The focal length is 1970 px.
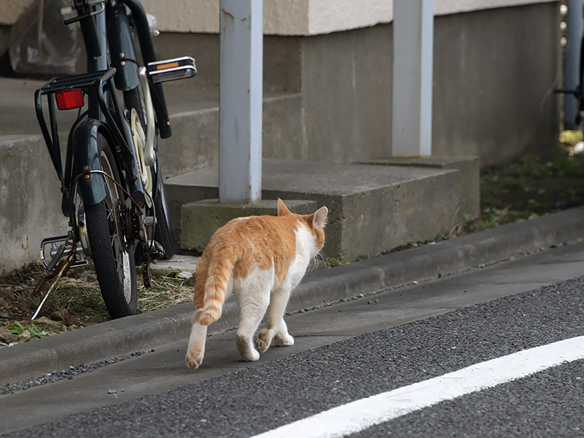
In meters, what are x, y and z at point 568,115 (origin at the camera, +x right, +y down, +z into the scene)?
(3.21, -1.20, 22.85)

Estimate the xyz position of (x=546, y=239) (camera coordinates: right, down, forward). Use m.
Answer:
(1.89, 0.15, 14.61)

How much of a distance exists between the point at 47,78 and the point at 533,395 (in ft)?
35.3

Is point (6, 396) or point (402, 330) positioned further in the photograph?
point (402, 330)

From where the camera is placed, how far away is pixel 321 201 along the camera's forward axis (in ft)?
40.3

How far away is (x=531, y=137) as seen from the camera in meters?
22.6

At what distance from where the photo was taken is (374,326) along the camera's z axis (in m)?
9.71

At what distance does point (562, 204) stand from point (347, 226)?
506cm

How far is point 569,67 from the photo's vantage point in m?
22.5

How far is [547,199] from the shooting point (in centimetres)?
1759

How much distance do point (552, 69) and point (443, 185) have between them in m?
9.18

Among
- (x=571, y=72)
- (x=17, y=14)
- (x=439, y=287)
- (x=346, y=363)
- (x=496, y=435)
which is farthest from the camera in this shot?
(x=571, y=72)

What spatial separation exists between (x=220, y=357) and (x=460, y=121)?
12.0 meters

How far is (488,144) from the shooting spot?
2132 cm

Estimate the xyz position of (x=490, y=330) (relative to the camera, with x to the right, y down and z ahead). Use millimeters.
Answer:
(959, 537, 9480)

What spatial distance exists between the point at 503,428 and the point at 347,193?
18.1ft

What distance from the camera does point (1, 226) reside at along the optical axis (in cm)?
1122

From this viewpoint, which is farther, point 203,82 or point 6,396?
point 203,82

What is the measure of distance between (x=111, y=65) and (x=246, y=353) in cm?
258

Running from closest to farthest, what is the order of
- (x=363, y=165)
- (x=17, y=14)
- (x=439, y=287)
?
(x=439, y=287) < (x=363, y=165) < (x=17, y=14)

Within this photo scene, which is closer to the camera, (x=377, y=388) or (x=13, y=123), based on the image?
(x=377, y=388)

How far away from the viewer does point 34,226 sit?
1174 centimetres

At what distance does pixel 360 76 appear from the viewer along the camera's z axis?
17846 mm
